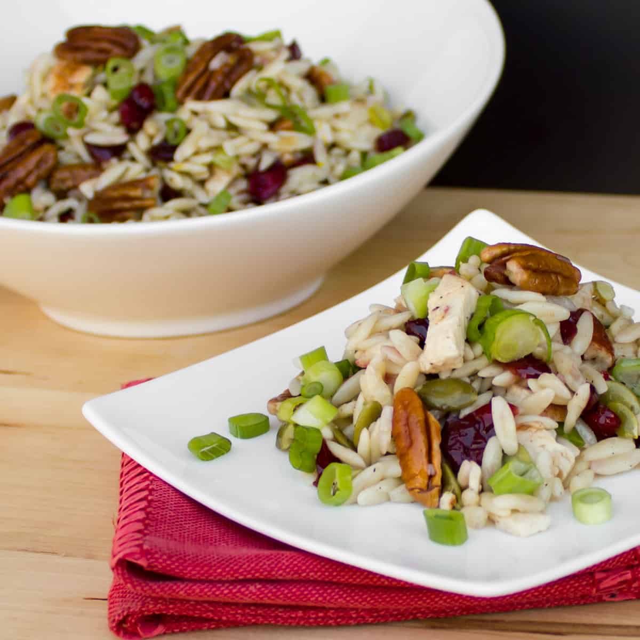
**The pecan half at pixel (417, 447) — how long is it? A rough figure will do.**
approx. 3 cm

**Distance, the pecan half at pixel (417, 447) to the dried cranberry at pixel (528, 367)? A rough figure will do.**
approx. 4 cm

